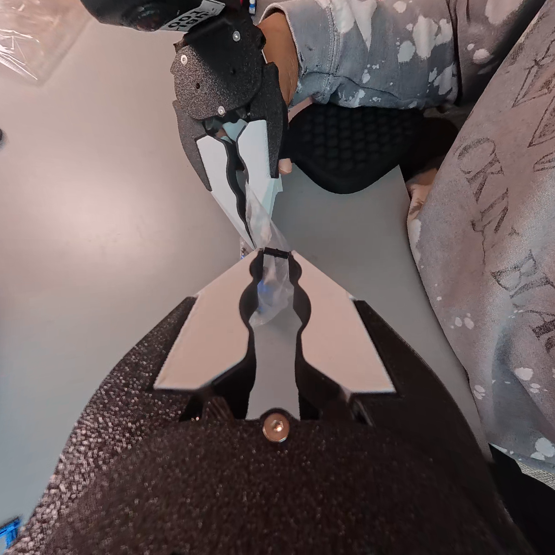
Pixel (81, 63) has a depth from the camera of 0.31 m.
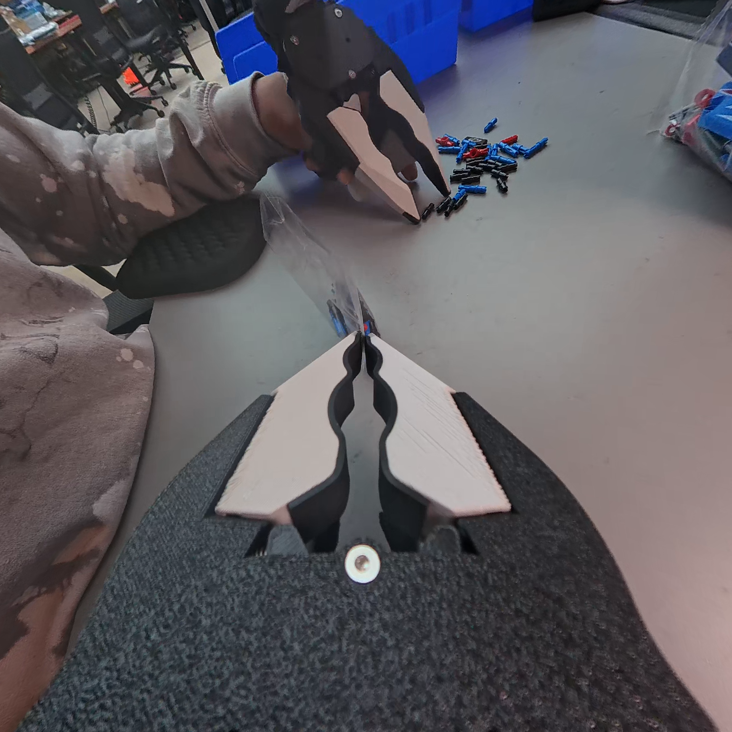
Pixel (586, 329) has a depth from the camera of 0.18 m.
